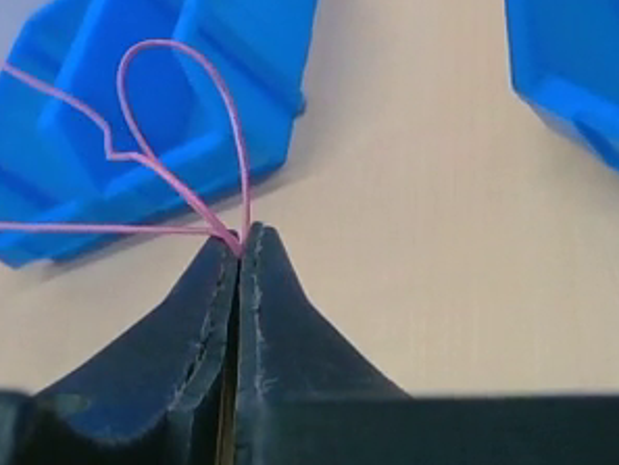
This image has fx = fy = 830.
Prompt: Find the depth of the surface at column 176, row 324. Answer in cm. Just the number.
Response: 9.9

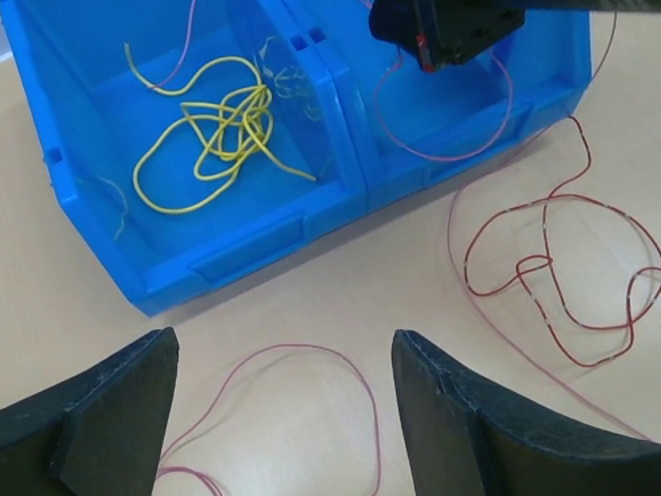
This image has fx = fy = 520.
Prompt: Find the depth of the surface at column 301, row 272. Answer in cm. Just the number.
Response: 34.8

